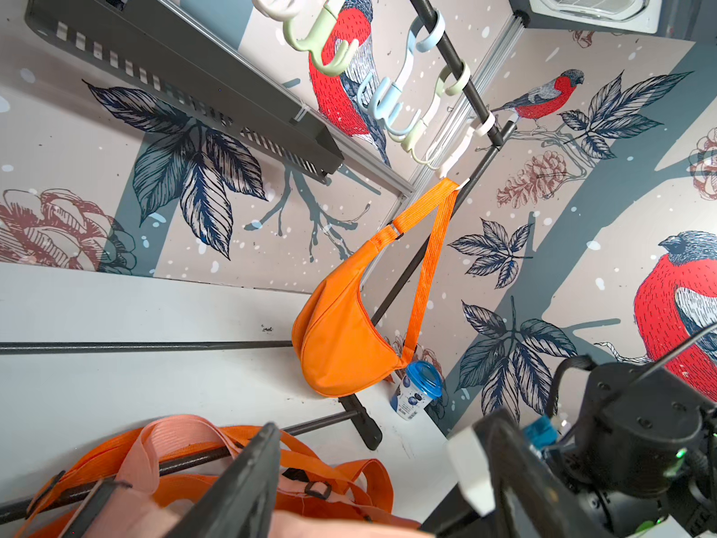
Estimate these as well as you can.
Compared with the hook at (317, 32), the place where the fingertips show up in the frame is lower.
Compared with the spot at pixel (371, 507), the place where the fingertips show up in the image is higher.
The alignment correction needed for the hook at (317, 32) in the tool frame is 5.9 cm to the left and 13.9 cm up.
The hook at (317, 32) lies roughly 31.1 cm from the fingertips.
